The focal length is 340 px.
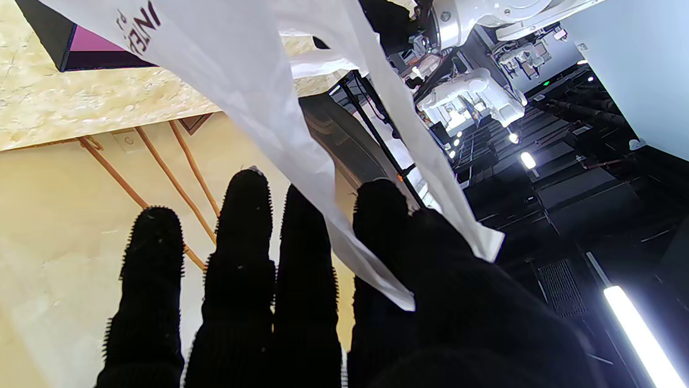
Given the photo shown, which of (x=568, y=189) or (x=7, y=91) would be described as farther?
(x=568, y=189)

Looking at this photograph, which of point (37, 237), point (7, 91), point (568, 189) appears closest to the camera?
point (7, 91)

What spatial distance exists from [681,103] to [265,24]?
2824mm

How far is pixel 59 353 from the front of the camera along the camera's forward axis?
31.2 cm

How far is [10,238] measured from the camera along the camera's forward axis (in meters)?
0.330

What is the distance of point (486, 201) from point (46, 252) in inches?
143.35

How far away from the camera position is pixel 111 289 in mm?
385

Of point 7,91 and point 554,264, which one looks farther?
point 554,264

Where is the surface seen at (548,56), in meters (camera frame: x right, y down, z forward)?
(1.976, -1.340, 3.467)

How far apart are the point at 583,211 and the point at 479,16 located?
289.5 centimetres

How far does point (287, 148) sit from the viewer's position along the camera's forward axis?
0.091m

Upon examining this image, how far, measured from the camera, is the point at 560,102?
363.8 cm

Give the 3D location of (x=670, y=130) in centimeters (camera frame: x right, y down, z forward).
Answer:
(209.6, -41.3, 235.1)

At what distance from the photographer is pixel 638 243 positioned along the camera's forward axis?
235.3 cm

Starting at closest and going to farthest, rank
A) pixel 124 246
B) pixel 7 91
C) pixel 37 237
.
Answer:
1. pixel 7 91
2. pixel 37 237
3. pixel 124 246

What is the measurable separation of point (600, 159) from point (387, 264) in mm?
3582

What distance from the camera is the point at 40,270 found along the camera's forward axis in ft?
1.103

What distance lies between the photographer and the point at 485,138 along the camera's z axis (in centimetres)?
376.5

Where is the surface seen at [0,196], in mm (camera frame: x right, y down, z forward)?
(-393, 3, 343)

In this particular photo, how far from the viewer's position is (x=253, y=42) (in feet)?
0.288

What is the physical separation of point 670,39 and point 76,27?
2.515 meters

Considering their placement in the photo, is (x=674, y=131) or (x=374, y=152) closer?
(x=374, y=152)

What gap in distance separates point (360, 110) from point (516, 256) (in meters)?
2.280
